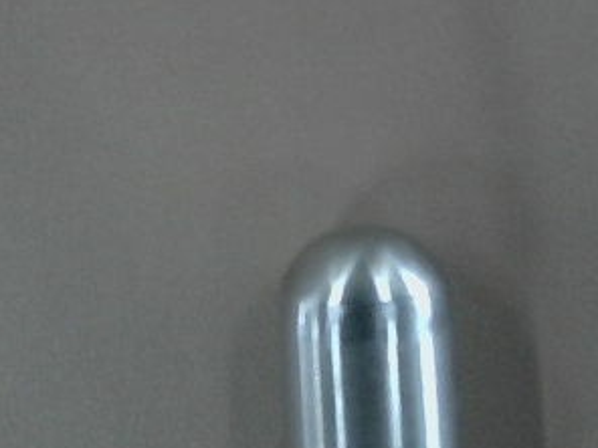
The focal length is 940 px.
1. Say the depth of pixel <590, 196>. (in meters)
about 0.140m
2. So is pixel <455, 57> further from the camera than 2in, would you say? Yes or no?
yes
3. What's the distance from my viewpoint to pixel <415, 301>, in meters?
about 0.141m
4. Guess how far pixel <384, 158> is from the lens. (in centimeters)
about 14.2cm
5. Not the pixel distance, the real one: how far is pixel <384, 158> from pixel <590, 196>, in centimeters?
about 3.2cm
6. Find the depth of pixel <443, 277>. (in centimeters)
about 14.5cm
